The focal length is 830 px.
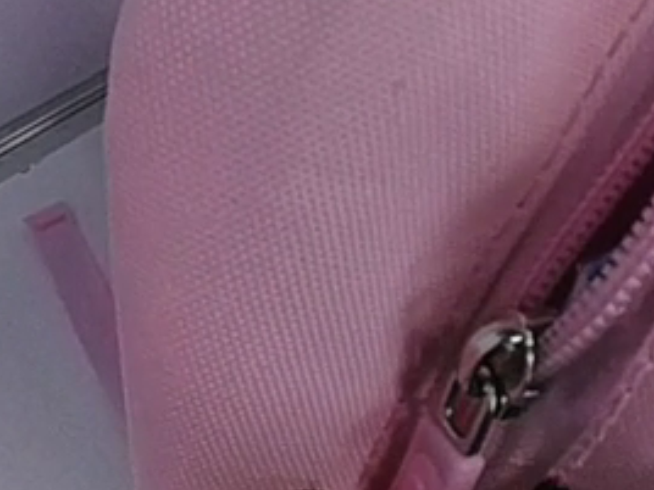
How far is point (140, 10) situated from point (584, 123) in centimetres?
4.8

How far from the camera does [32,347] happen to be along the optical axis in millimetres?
416

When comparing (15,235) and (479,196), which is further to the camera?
(15,235)

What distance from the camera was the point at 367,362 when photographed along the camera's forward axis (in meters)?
0.09

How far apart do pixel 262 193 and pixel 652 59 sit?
0.141ft

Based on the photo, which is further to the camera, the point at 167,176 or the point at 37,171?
the point at 37,171

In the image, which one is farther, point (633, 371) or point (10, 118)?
point (10, 118)

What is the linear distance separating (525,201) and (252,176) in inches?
1.14

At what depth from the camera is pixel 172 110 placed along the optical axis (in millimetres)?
86

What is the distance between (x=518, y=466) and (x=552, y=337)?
17mm

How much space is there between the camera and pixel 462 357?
0.09 m

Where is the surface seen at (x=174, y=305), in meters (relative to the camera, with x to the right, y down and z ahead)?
(-0.017, 0.007, 0.094)

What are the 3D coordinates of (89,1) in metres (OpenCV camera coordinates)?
(-0.147, -0.142, 0.476)

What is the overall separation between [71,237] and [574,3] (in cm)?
41.0

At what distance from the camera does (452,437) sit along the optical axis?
0.09 meters

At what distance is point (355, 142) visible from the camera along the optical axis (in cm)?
8.4

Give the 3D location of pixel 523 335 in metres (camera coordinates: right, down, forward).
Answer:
(0.020, 0.010, 0.086)

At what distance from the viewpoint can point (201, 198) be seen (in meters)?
0.09

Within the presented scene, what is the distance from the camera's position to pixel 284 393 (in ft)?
0.31

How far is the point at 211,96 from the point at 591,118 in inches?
1.56

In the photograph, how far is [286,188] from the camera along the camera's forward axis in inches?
3.41
